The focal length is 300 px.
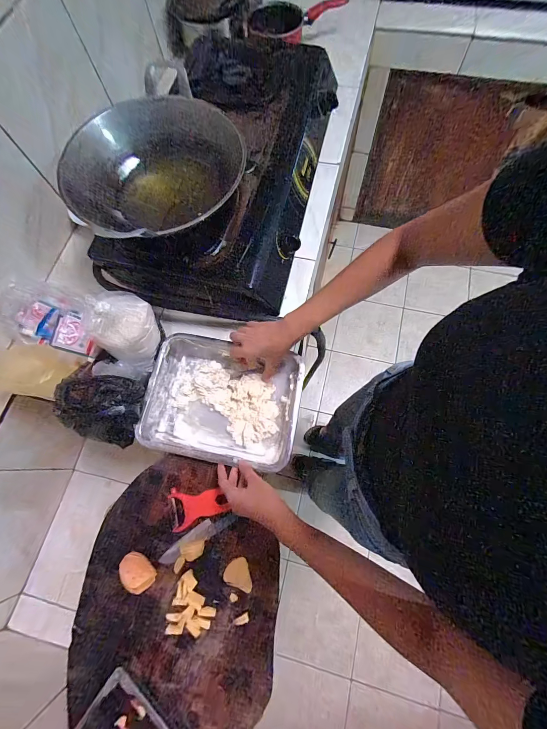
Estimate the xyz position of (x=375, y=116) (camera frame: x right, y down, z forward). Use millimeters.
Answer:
(438, -1062, 1299)

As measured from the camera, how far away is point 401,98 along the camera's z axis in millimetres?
1058

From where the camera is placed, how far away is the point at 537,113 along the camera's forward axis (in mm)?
1040

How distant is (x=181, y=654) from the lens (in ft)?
1.471

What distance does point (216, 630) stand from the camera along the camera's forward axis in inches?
17.95

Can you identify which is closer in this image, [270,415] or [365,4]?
[270,415]

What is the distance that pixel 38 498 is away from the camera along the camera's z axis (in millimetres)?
743

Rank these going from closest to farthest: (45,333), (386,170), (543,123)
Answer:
1. (45,333)
2. (543,123)
3. (386,170)

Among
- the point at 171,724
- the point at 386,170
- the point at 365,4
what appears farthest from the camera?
the point at 386,170

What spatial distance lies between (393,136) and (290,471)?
1417mm

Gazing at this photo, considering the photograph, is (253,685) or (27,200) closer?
(253,685)

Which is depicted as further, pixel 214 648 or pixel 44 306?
pixel 44 306

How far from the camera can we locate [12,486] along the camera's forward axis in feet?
2.240

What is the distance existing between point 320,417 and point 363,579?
3.228ft

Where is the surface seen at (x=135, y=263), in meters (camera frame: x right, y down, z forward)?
(-0.263, -0.193, 0.580)

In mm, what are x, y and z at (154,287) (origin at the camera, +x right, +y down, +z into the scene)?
(-242, -156, 617)

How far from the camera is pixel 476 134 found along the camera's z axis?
1152 millimetres

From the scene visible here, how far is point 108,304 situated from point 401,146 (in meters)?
1.360

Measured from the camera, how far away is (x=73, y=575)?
2.495 ft

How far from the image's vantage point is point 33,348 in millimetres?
575

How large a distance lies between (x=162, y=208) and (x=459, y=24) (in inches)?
44.94

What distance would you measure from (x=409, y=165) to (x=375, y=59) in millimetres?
425

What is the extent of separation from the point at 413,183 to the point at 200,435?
1.525 m
